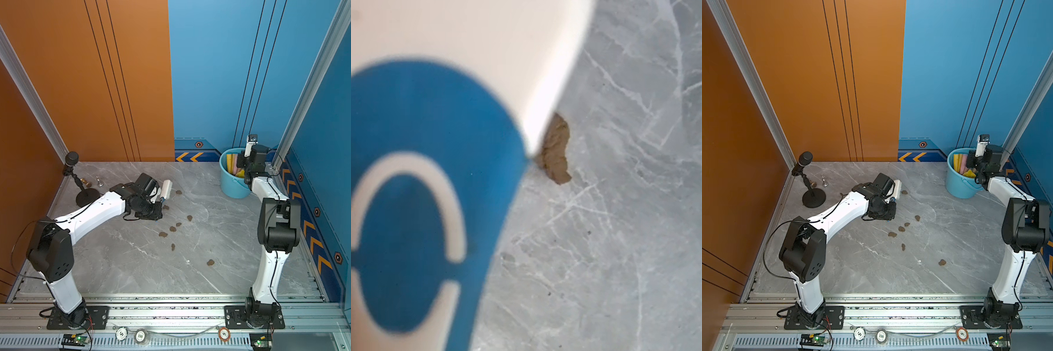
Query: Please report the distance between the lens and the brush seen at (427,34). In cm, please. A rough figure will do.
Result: 5 cm from the camera.
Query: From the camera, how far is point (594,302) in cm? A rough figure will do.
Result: Close to 25 cm.
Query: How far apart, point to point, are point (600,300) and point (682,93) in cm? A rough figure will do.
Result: Around 11 cm.
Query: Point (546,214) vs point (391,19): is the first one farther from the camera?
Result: yep
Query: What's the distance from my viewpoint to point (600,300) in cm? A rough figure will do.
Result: Its depth is about 25 cm.
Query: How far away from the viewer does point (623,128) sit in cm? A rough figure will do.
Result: Maybe 26 cm.
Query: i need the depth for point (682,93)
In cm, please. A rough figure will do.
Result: The depth is 28 cm.
